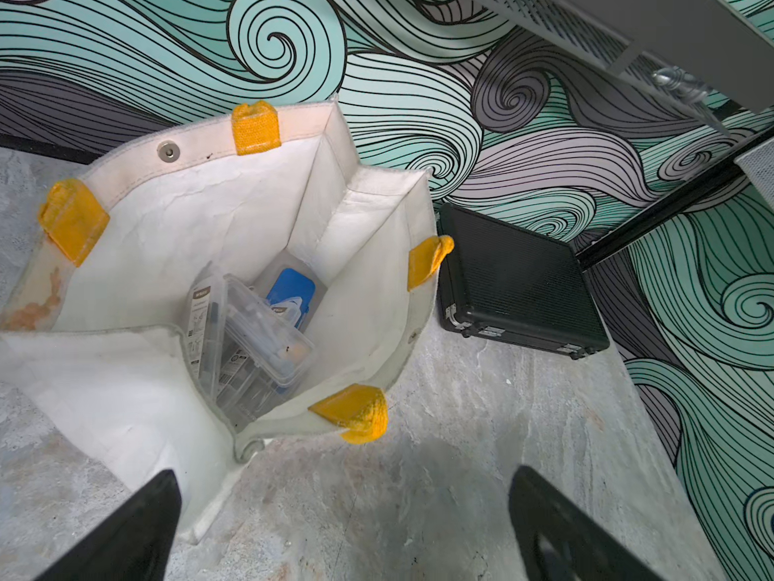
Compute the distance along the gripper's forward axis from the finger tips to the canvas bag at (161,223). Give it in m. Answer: 0.194
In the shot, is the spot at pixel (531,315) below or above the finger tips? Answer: above
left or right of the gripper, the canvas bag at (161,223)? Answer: left
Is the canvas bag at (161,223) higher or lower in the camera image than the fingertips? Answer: higher
